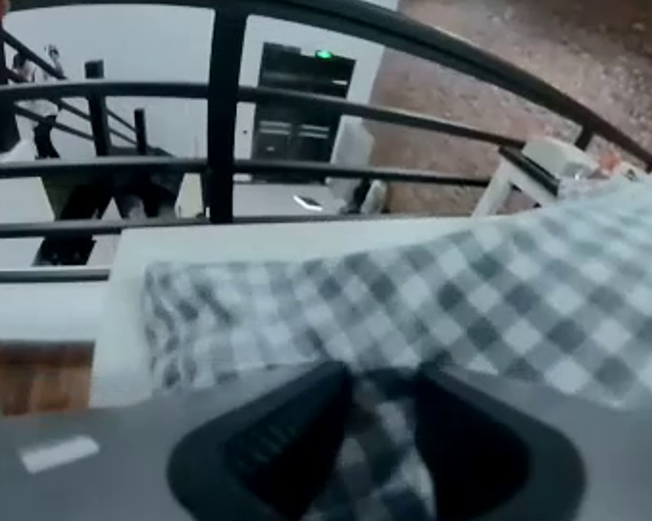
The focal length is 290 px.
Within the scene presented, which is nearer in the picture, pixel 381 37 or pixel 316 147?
pixel 381 37

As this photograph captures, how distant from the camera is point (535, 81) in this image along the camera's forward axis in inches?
24.60

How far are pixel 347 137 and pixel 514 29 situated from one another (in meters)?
4.28

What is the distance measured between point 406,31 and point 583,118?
2.960 feet

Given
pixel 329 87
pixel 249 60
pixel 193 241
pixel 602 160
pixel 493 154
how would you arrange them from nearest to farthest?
pixel 193 241 < pixel 602 160 < pixel 493 154 < pixel 249 60 < pixel 329 87

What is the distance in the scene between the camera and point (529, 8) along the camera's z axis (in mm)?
2080

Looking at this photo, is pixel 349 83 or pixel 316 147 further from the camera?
pixel 316 147

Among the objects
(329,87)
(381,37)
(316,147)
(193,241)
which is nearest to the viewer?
(193,241)

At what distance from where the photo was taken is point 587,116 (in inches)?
30.47

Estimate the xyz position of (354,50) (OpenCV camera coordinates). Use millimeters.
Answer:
(466, -4346, 5110)

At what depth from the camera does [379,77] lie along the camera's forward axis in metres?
5.45

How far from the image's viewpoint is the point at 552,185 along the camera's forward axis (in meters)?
0.58

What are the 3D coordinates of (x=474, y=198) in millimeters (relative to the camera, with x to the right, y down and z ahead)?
(1869, -765, 3301)

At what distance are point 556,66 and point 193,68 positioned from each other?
18.481 feet

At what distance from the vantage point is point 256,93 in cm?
55.4

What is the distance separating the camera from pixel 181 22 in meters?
3.78

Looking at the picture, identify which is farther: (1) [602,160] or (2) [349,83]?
(2) [349,83]

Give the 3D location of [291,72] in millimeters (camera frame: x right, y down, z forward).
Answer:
(-818, -3768, 5199)

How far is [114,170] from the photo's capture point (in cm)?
56.4

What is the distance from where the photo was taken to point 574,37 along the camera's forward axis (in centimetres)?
173.1

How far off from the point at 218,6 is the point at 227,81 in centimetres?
14.3

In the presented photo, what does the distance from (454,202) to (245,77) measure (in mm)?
4635

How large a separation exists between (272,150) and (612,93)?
6.36 meters
